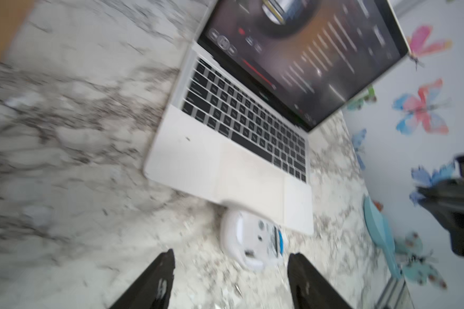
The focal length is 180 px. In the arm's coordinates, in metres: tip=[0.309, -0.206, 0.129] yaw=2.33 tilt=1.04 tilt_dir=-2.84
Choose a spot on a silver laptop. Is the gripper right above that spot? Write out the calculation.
Silver laptop: at (279, 59)
Spot straight below the gripper: (161, 253)
Offset right in the picture: about 0.117 m
Offset up in the picture: about 0.261 m
Picture right, in the arm's axes = (cos(yaw), sin(yaw)) = (cos(2.33), sin(2.33)) = (-0.688, 0.725)
Picture up, in the arm's axes = (-sin(yaw), cos(yaw)) = (-0.725, -0.688)
Move = offset right * picture right + offset up * picture up = 0.117 * (-0.688, 0.725) + 0.261 * (-0.725, -0.688) = (-0.270, -0.095) m
New position = tip + move = (0.309, -0.206) + (-0.270, -0.095) = (0.039, -0.301) m
Length of the move = sqrt((-0.270)^2 + (-0.095)^2) = 0.286 m
Lined up (within 0.02 m)? 0.286 >= 0.02, so no
